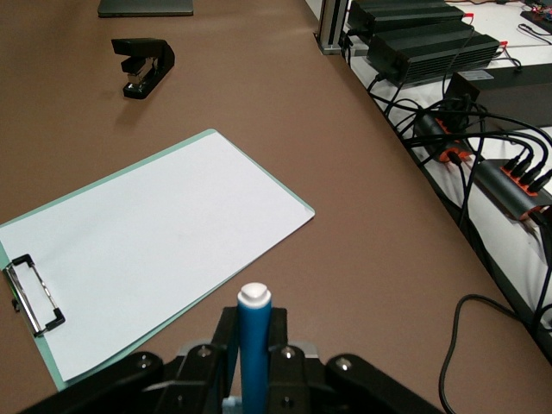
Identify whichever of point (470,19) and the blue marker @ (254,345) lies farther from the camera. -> point (470,19)
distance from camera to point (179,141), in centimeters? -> roughly 49.2 cm
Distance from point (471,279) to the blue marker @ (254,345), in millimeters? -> roughly 319 mm
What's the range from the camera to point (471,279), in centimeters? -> roughly 37.3 cm
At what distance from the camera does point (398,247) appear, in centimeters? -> roughly 39.4 cm
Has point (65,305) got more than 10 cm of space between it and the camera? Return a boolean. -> true
